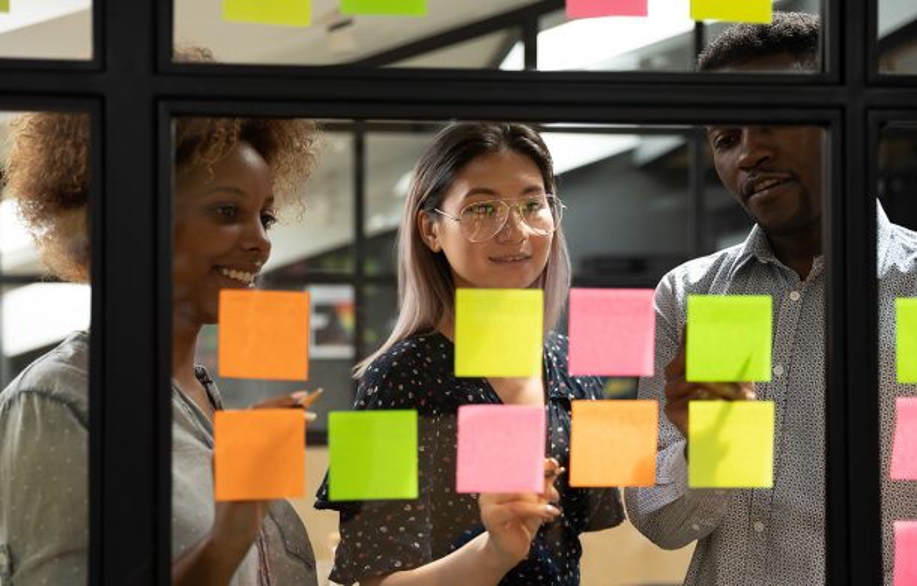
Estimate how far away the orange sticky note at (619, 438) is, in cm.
150.4
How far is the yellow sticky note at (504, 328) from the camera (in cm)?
146.9
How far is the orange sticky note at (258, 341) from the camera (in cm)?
143.1
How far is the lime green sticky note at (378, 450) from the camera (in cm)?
143.4
